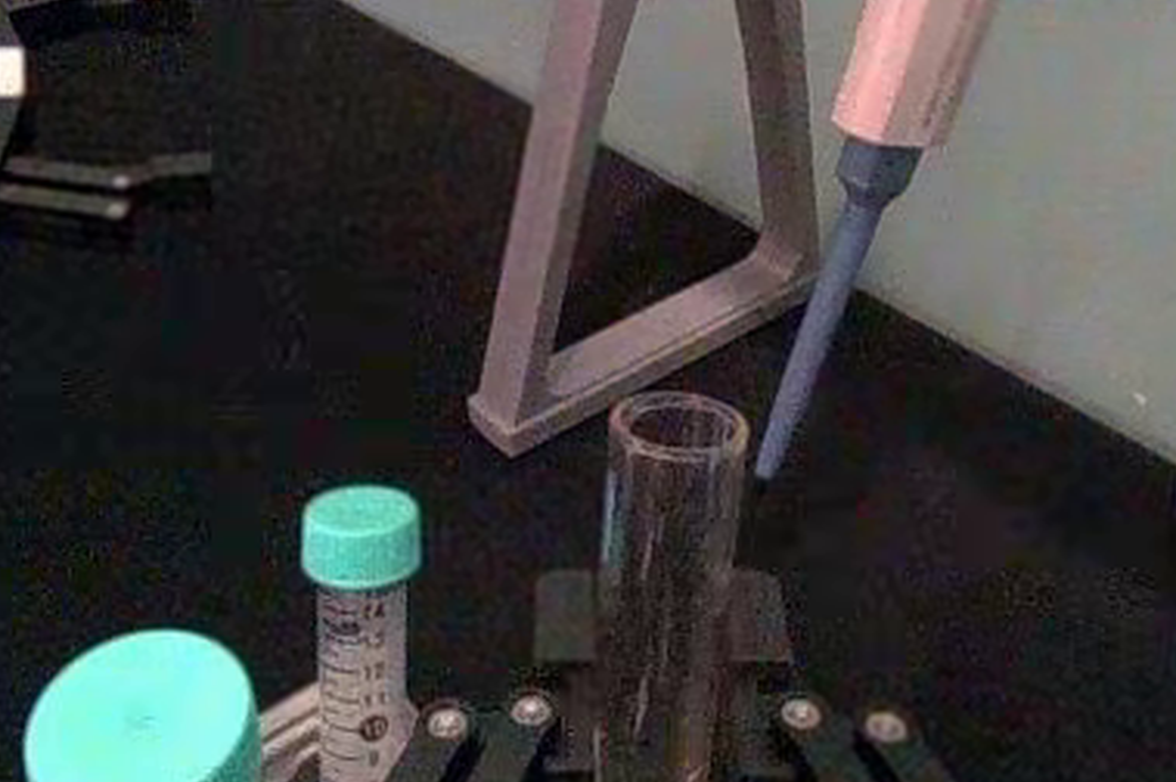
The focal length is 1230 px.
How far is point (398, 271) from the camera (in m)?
0.52
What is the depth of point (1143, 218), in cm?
41.1
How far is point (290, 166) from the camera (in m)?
0.59
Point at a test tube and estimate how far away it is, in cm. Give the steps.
Position in the image: (674, 699)
Opposite edges: (597, 619), (720, 629)
Size in pixels = sqrt((720 - 597)^2 + (629 - 619)^2) = 123 px
Actual size: about 1.5 cm
Distance from the camera = focal length * actual size / size in pixels = 1230 * 1.5 / 123 = 15.0 cm
